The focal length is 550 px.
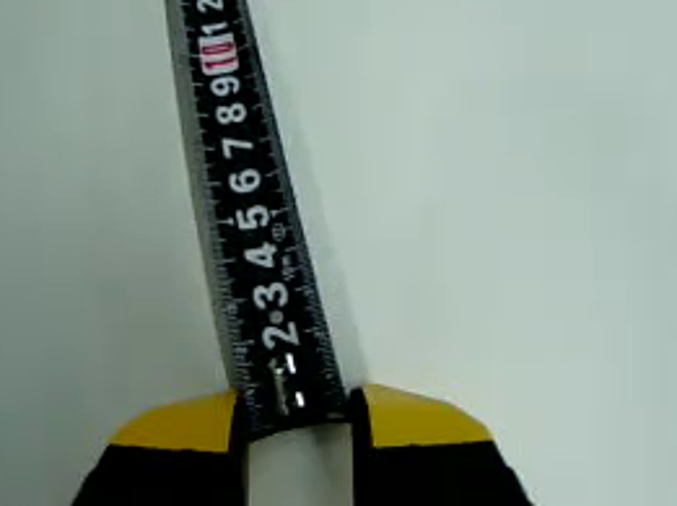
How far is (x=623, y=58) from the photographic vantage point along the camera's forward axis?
0.160m

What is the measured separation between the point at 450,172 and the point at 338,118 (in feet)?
0.119

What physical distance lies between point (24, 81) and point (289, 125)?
0.097 meters

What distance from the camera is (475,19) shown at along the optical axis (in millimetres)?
164

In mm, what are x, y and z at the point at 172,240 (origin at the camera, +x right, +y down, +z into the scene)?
(-46, -3, 150)

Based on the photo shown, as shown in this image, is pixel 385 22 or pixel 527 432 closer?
pixel 527 432

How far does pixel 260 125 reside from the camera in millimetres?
143

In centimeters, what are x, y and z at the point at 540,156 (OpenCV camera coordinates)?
(6.0, -2.6, 15.4)

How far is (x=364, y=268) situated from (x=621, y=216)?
0.079 m

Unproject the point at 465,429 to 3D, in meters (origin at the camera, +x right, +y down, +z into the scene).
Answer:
(0.023, 0.033, 0.097)

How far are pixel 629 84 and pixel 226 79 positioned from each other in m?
0.130

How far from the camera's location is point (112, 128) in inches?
6.19

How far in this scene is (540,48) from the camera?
16.1 cm

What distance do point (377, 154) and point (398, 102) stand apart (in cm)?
1.8

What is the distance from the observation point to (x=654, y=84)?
0.519 feet

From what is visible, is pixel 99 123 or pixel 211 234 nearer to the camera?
pixel 211 234

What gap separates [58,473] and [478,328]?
0.124 metres

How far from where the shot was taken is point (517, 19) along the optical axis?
164 millimetres

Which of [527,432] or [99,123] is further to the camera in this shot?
[99,123]

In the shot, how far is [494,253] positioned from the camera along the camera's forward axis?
0.485 feet

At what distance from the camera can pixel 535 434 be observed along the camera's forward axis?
5.41 inches
